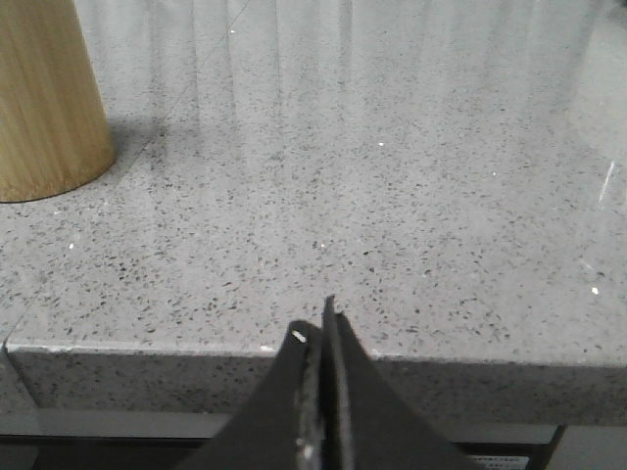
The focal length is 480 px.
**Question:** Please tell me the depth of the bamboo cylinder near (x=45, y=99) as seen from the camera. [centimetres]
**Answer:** approximately 23.5 cm

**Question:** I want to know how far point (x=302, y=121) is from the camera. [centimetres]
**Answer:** approximately 33.3 cm

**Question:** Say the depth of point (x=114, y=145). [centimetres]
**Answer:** approximately 30.7 cm

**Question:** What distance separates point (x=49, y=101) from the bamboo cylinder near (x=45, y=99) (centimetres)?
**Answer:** approximately 0.2 cm

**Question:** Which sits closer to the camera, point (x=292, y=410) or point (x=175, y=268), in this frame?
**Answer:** point (x=292, y=410)

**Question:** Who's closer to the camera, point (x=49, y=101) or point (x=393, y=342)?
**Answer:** point (x=393, y=342)

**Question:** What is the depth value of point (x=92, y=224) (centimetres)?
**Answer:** approximately 23.8 cm

